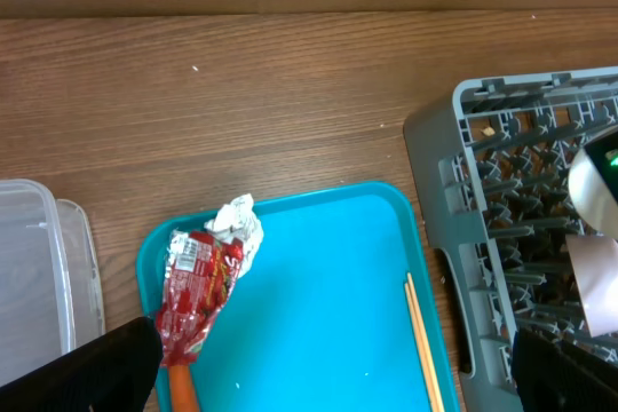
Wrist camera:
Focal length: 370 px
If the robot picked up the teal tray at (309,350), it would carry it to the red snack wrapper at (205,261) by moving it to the left in the frame.
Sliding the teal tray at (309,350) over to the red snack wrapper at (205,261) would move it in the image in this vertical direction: up.
